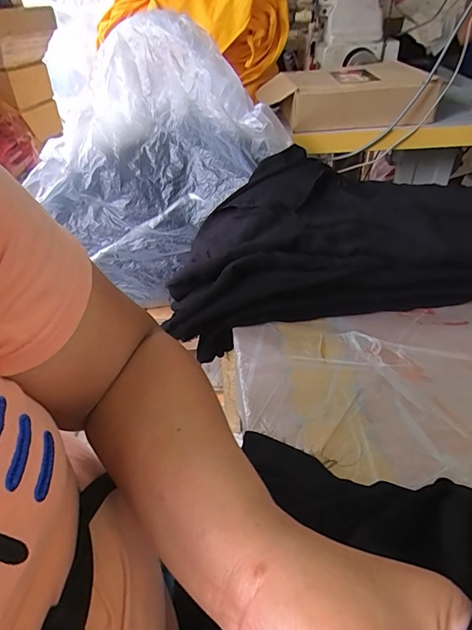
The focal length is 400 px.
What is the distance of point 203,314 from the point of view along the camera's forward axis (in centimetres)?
50.0

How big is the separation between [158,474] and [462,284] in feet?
1.449

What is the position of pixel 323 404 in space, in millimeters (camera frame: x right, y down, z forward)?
(83, 86, 380)

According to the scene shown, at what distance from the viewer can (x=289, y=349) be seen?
446 millimetres

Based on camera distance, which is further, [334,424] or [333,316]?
[333,316]

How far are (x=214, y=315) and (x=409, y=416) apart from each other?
245 mm

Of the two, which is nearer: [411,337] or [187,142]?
[411,337]

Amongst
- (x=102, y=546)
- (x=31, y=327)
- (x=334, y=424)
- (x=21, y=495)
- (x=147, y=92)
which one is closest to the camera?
(x=21, y=495)

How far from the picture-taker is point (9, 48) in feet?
5.065

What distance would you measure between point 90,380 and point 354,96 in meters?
0.694

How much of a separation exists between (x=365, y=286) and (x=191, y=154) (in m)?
0.414

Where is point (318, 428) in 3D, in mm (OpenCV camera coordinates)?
(74, 102, 359)

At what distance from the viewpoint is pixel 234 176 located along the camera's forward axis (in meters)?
0.704

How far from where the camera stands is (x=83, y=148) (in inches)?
27.31

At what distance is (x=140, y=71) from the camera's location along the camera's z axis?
700mm

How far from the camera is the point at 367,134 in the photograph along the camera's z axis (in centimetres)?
73.8

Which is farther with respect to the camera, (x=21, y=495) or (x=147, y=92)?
(x=147, y=92)

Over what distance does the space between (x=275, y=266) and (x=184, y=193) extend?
0.329m

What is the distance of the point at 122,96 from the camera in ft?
2.319

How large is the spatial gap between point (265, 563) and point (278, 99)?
88.1 centimetres

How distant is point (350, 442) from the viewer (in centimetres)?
34.7

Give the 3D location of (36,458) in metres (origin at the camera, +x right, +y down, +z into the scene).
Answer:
(-0.088, 0.063, 0.176)

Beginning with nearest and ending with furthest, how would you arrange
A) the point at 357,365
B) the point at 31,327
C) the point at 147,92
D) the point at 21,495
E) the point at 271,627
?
the point at 271,627 < the point at 21,495 < the point at 31,327 < the point at 357,365 < the point at 147,92
